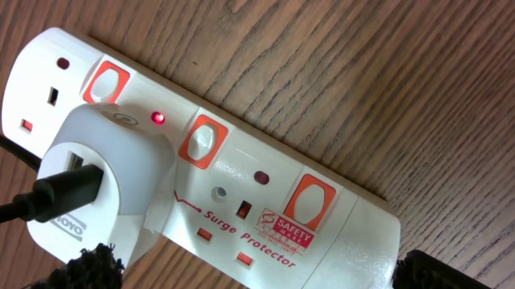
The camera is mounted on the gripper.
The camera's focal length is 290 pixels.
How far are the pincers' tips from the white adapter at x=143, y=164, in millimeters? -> 56 millimeters
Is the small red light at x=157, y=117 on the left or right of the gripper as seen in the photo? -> left
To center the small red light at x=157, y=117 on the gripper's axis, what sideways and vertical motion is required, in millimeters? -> 49 millimeters left, 34 millimeters up
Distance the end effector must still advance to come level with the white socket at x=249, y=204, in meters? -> 0.036 meters
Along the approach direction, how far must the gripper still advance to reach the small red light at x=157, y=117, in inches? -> 2.1 inches
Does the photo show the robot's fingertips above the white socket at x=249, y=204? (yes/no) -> no
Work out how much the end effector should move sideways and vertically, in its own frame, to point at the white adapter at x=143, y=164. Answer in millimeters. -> 44 millimeters left, 25 millimeters up
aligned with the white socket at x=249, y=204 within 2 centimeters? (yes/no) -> yes
